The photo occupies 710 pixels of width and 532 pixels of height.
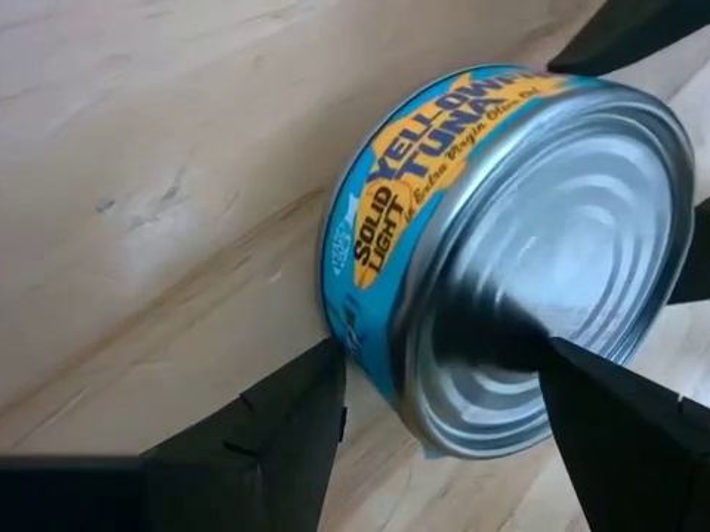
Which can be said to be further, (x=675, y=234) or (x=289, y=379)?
(x=675, y=234)

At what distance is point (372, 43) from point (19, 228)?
0.254 feet

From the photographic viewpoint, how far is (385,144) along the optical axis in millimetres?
97

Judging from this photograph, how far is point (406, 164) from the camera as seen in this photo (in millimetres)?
90

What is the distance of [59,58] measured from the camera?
7.8 centimetres

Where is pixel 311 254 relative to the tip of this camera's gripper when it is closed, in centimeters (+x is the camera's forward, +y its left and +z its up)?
(0.1, 3.1, 2.3)

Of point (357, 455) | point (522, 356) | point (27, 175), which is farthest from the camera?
point (357, 455)

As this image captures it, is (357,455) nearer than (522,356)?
No

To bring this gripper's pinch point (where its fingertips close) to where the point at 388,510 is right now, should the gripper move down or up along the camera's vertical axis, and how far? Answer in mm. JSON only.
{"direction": "down", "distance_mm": 49}

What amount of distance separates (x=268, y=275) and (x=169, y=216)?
0.075 feet

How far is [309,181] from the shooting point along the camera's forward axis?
10.5cm

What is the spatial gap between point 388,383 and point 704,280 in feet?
0.331

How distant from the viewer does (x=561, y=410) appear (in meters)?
0.091

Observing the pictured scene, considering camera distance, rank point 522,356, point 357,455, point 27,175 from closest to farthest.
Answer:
point 27,175 → point 522,356 → point 357,455

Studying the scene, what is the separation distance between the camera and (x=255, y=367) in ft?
0.343

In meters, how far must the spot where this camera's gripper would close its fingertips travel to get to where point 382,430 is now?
0.035

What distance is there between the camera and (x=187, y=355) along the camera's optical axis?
0.096 meters

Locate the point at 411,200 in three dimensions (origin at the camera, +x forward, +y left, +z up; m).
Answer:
(0.086, -0.010, 0.012)

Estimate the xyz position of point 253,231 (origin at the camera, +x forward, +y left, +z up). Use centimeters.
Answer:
(10.0, 2.0, 0.7)

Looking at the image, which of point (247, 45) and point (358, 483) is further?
point (358, 483)

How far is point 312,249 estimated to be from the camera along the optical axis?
0.108 metres

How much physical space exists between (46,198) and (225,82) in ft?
0.119

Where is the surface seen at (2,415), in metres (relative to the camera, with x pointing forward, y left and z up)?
(0.081, 0.055, -0.024)

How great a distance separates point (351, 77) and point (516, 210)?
4.9cm

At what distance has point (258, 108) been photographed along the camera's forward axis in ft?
0.318

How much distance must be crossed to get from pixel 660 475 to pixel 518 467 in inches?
4.69

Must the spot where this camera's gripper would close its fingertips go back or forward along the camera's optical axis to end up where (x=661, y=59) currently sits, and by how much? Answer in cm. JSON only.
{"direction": "forward", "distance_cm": 8.2}
